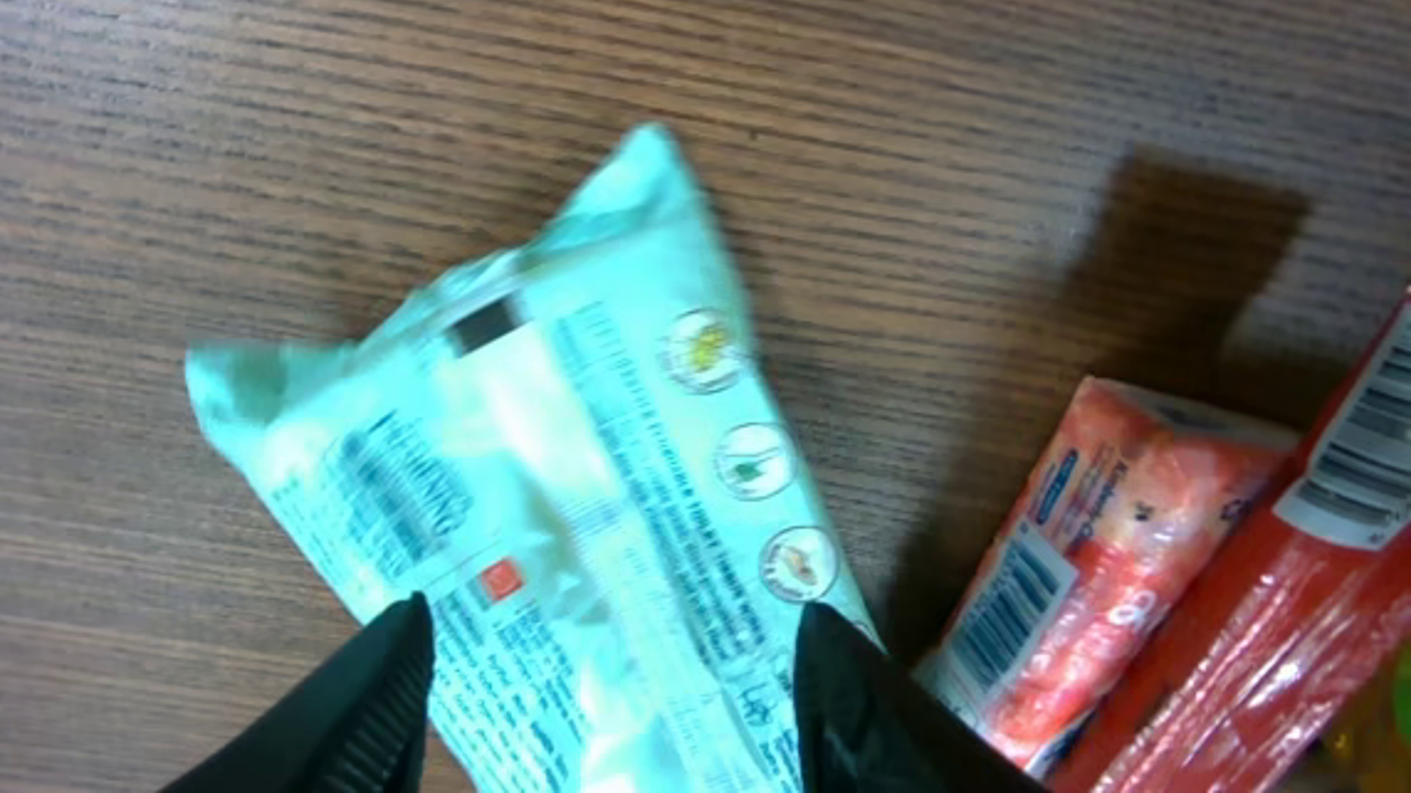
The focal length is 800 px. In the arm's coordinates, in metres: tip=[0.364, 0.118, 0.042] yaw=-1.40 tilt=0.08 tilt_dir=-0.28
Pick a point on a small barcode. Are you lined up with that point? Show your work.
Small barcode: at (386, 497)
Spot straight below the gripper: (605, 497)
Offset right in the image ≈ -0.034 m
Offset up in the image ≈ 0.001 m
Image right, in the arm's axes = (cos(yaw), sin(yaw)) = (cos(-1.40), sin(-1.40)) = (0.170, -0.985)
Image up, in the arm's axes = (-sin(yaw), cos(yaw)) = (0.985, 0.170)
Move = offset right * image right + offset up * image up = -0.034 * (0.170, -0.985) + 0.001 * (0.985, 0.170) = (-0.005, 0.034) m
New position = tip + move = (0.364, 0.118) + (-0.005, 0.034) = (0.359, 0.152) m
Distance to move = sqrt((-0.005)^2 + 0.034^2) = 0.034 m
Lined up (within 0.02 m)? 0.034 >= 0.02, so no
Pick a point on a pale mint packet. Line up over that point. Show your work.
Pale mint packet: at (569, 478)
Spot straight below the gripper: (605, 497)
Offset right in the image ≈ -0.006 m
Offset up in the image ≈ 0.003 m
Image right, in the arm's axes = (cos(yaw), sin(yaw)) = (cos(-1.40), sin(-1.40)) = (0.170, -0.985)
Image up, in the arm's axes = (-sin(yaw), cos(yaw)) = (0.985, 0.170)
Move = offset right * image right + offset up * image up = -0.006 * (0.170, -0.985) + 0.003 * (0.985, 0.170) = (0.002, 0.006) m
New position = tip + move = (0.364, 0.118) + (0.002, 0.006) = (0.366, 0.124) m
Distance to move = sqrt(0.002^2 + 0.006^2) = 0.006 m
Lined up to begin with (within 0.02 m)? 0.006 < 0.02, so yes
